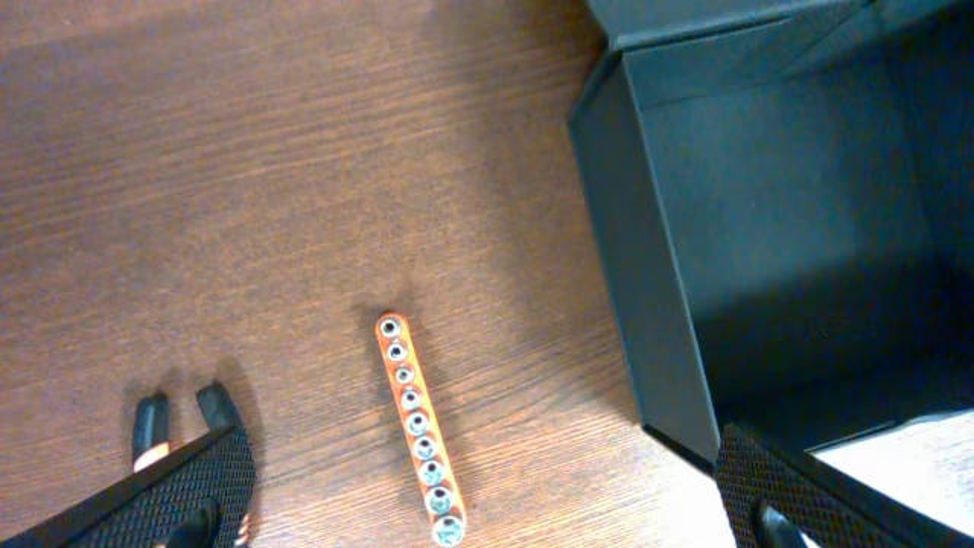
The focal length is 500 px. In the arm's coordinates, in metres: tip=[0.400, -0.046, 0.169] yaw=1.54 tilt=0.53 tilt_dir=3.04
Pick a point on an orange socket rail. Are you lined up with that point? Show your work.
Orange socket rail: at (414, 404)
Where the gripper would land: (472, 359)
Offset right in the image ≈ -0.029 m
Offset up in the image ≈ -0.021 m
Image right, in the arm's axes = (cos(yaw), sin(yaw)) = (cos(1.54), sin(1.54)) = (0.031, 1.000)
Image up, in the arm's axes = (-sin(yaw), cos(yaw)) = (-1.000, 0.031)
Move = offset right × image right + offset up × image up = -0.029 × (0.031, 1.000) + (-0.021) × (-1.000, 0.031) = (0.020, -0.030) m
Target = tip + move = (0.400, -0.046) + (0.020, -0.030) = (0.420, -0.076) m
Distance to move = √(0.020² + (-0.030)²) = 0.036 m
Lined up (within 0.02 m)? 0.036 ≥ 0.02, so no
